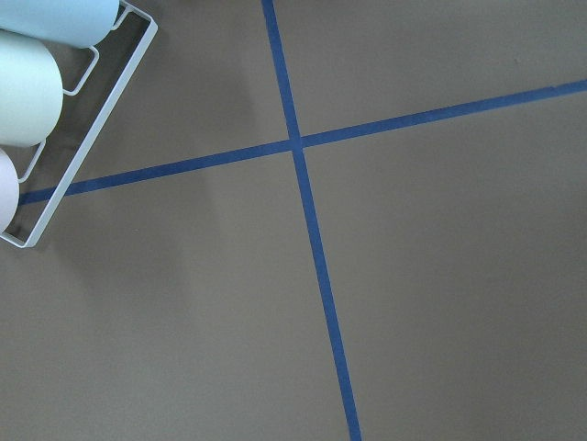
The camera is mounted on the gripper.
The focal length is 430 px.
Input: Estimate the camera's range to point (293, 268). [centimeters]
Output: 37.8
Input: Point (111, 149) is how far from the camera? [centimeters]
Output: 37.6
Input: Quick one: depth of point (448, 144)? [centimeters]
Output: 37.8
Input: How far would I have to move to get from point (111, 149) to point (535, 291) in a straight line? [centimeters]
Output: 39.6
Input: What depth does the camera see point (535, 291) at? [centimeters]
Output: 37.8
